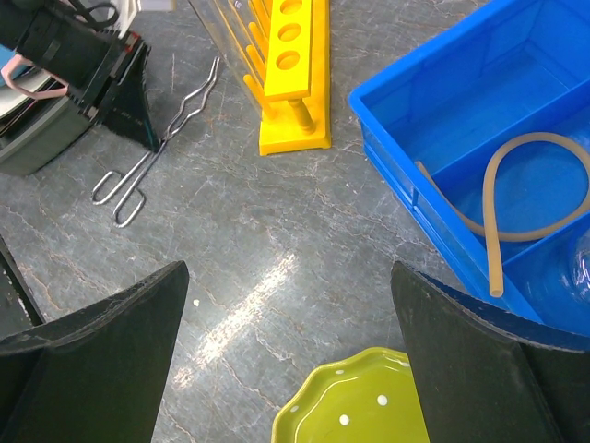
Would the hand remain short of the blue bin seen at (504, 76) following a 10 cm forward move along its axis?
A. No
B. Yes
B.
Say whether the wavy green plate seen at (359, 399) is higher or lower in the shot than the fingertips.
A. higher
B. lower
B.
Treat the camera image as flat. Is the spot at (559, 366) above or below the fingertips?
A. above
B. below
B.
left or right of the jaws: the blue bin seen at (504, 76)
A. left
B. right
B.
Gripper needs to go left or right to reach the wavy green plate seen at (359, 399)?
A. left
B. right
B.
